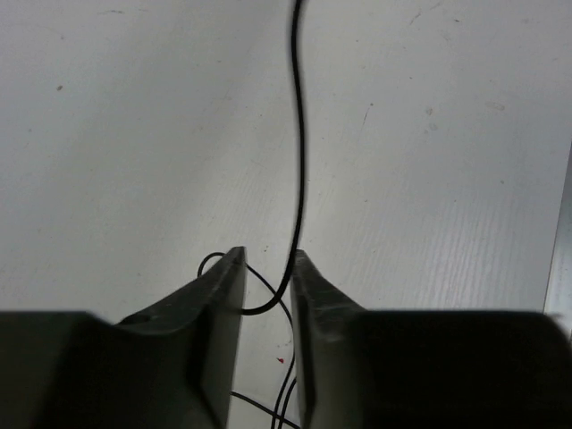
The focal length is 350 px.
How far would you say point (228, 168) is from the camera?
309mm

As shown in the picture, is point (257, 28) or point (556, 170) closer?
point (556, 170)

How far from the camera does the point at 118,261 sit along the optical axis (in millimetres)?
299

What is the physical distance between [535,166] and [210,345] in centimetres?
28.4

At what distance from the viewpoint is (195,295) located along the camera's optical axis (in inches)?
3.70

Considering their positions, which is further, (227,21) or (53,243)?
(227,21)

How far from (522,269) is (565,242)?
36mm

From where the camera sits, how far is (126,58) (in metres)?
0.37

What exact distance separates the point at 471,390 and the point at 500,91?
32.7cm

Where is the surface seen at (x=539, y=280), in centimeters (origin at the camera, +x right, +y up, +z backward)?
(17.8, -4.3, -23.8)

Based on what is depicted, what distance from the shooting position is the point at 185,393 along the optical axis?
2.63 inches

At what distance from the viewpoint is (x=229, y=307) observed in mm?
113

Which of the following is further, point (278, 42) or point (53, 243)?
point (278, 42)

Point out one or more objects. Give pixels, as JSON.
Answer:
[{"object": "cord", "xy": [302, 136]}]

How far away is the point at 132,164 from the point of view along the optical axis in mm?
329

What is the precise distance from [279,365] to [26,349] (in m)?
0.24

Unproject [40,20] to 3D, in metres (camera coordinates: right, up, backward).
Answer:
(-0.289, 0.239, -0.420)

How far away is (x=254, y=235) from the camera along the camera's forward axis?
28.5 cm
